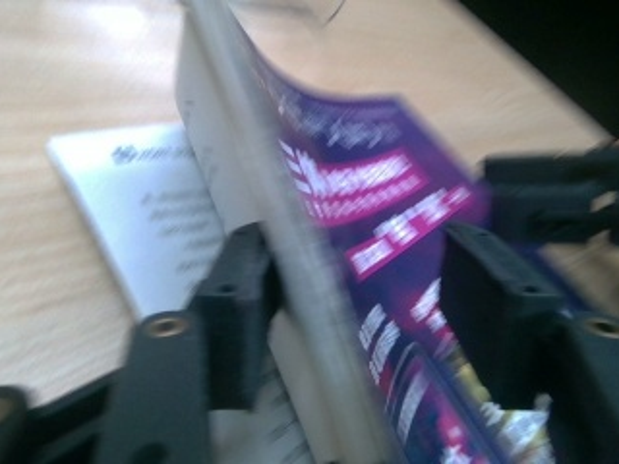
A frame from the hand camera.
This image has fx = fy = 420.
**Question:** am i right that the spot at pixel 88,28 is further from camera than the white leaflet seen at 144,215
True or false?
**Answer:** True

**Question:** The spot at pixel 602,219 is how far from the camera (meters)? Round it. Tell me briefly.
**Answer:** Looks like 0.16 meters.

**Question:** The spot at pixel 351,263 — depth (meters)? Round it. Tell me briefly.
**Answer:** About 0.15 meters.

